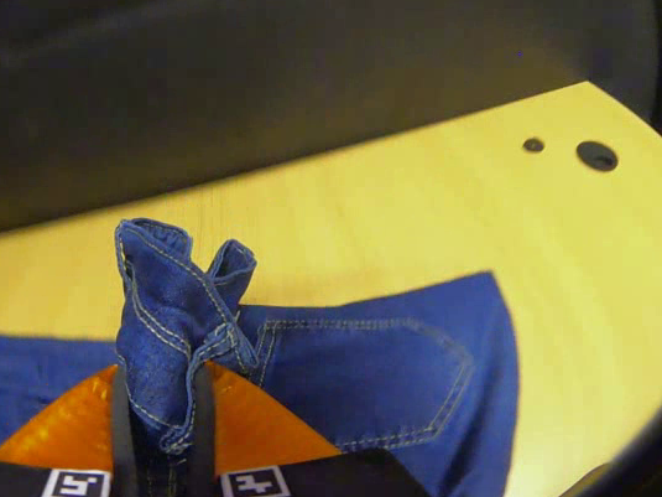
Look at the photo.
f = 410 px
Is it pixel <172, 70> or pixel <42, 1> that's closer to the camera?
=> Pixel <42, 1>
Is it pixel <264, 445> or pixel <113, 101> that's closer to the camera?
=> Pixel <264, 445>
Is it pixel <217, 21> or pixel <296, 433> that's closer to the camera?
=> Pixel <296, 433>
